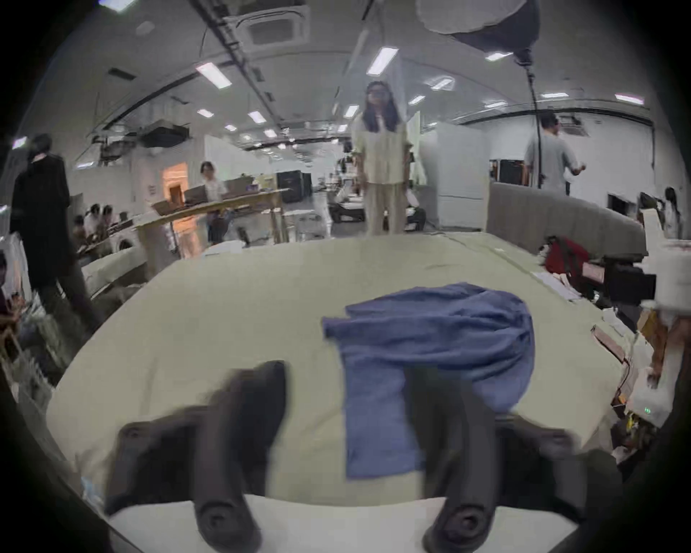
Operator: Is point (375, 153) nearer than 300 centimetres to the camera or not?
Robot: Yes
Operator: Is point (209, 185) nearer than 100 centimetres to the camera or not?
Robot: No
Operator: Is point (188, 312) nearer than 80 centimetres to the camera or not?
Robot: Yes
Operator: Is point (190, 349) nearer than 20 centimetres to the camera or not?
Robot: No
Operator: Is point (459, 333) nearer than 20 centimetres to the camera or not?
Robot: No
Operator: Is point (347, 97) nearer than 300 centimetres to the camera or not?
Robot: No
